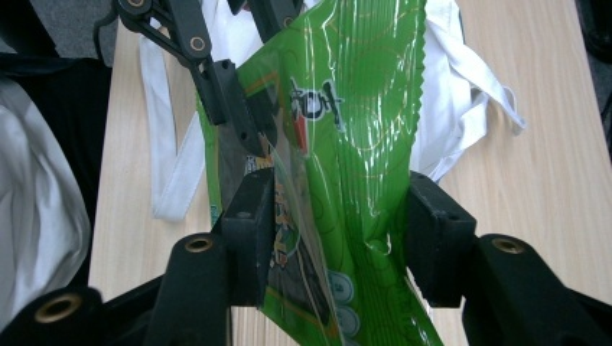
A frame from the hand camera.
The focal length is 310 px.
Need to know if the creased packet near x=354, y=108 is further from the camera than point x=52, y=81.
No.
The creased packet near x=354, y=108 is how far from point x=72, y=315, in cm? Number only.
6.9
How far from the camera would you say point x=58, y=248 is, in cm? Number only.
30.9
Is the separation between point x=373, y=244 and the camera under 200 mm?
Yes.
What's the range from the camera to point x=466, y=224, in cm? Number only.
6.7
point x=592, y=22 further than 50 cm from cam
Yes.
